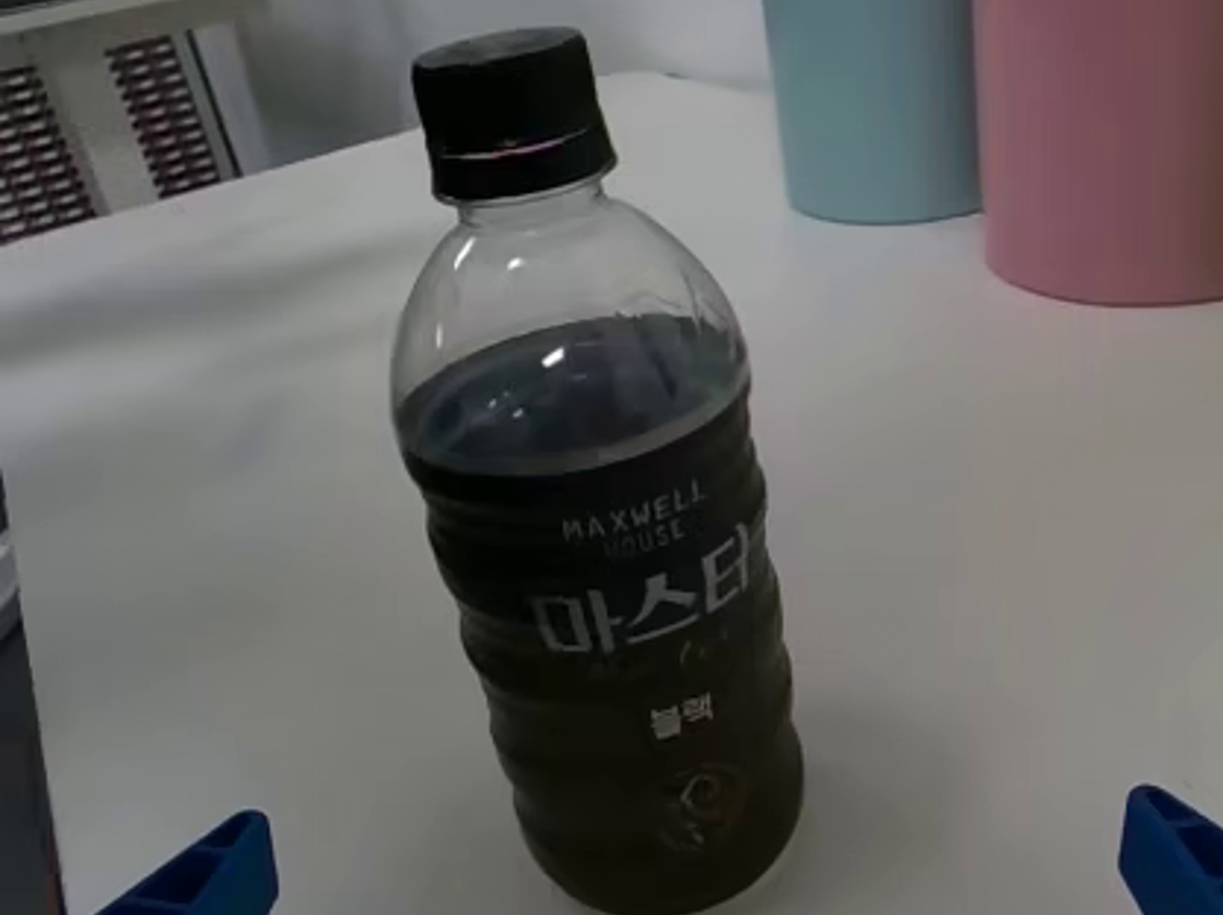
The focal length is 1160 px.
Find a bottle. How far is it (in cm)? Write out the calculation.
Location: (573, 423)
Edge pixels: (425, 496), (753, 451)
Apparent size = sqrt((753 - 425)^2 + (496 - 451)^2) = 331 px
Actual size: about 6.1 cm
Distance from the camera = focal length * actual size / apparent size = 1160 * 6.1 / 331 = 21.4 cm
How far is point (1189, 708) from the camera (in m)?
0.295
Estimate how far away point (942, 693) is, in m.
0.313
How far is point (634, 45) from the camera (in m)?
1.120
